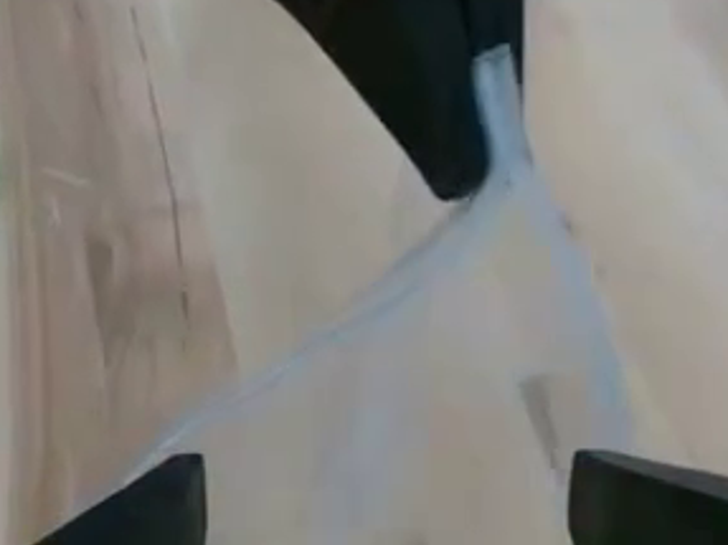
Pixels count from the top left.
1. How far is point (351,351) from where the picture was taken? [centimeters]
The depth is 27.8 cm.
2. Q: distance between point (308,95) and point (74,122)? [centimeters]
I'd say 9.3 cm.
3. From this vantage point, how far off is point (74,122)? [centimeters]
Roughly 31.9 cm from the viewpoint.
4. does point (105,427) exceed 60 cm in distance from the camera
Nope
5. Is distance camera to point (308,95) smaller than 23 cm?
Nope
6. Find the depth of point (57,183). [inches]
11.9 in or so.
